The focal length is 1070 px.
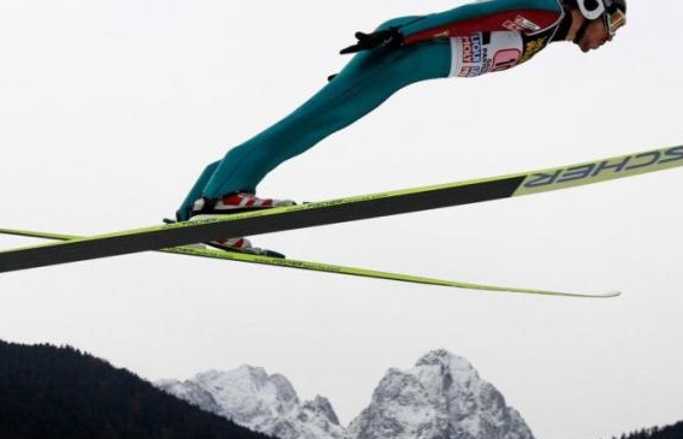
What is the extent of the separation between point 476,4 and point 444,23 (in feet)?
0.89

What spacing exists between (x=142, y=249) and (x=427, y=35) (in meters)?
2.16

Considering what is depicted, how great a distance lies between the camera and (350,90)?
659cm

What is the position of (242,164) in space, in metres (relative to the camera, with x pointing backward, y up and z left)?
(-6.63, 0.34, 0.61)

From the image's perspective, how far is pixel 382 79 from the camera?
6583 millimetres

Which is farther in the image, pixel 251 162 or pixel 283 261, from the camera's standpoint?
pixel 283 261

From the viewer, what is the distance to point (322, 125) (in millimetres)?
6615

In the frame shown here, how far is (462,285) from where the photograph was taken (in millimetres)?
9277

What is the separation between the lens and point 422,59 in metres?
6.58

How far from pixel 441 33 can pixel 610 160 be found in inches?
50.2

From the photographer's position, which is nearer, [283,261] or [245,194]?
[245,194]

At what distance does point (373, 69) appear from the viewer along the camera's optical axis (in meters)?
6.59

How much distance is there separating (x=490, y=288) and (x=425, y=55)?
329 centimetres

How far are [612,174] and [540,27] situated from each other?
108cm

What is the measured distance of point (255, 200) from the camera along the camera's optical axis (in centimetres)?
656

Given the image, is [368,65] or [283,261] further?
[283,261]

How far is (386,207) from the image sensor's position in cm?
628

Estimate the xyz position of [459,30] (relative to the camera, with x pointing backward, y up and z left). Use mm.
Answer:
(-6546, 1155, -724)

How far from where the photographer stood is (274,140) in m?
6.60

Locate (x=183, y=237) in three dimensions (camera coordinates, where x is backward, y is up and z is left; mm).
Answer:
(-6395, -107, 942)
